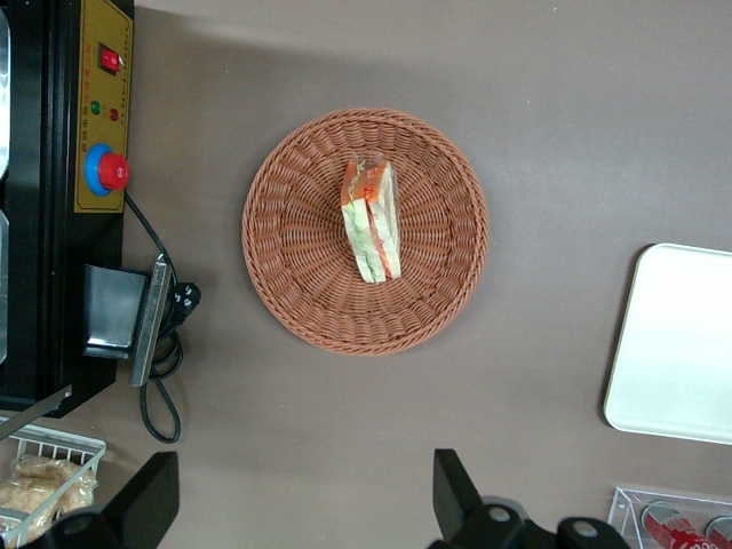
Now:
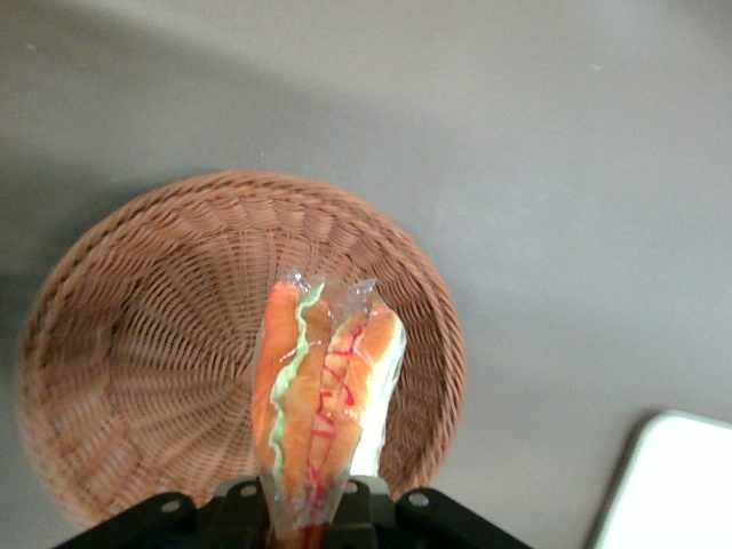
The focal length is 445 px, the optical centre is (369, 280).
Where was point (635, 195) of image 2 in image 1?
[599, 88]
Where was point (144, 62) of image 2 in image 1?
[282, 66]
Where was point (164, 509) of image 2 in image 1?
on the gripper
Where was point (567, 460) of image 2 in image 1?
[583, 285]
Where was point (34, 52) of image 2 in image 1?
[230, 73]
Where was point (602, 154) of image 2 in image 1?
[569, 65]
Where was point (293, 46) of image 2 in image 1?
[359, 39]
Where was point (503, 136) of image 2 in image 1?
[496, 66]
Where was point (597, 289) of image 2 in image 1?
[583, 158]
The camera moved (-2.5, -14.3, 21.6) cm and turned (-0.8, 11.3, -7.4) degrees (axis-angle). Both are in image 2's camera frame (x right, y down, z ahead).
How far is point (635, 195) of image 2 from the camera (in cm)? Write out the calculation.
Same point in image 1: (599, 88)
Lens distortion: small
With the camera's turn undone = (599, 88) rotated by (0.8, -11.3, 7.4) degrees = (519, 120)
Parallax in x = 519 − 635 = -116 px
Pixels from centre = 519 − 369 = 150 px
Depth = (focal length × move right − pixels from centre × move ahead) / parallax = (445 × (-2.5) − 150 × 21.6) / (-116) = (-1112.5 − 3240) / (-116) = -4352.5 / (-116) = 37.5 cm
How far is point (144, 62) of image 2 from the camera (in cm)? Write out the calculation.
Same point in image 1: (282, 66)
Lens distortion: small
With the camera's turn undone = (282, 66) rotated by (0.8, -11.3, 7.4) degrees = (217, 30)
Parallax in x = 217 − 144 = 73 px
Pixels from centre = 217 − 369 = -152 px
Depth = (focal length × move right − pixels from centre × move ahead) / parallax = (445 × (-2.5) − (-152) × 21.6) / 73 = (-1112.5 − (-3283.2)) / 73 = 2170.7 / 73 = 29.7 cm
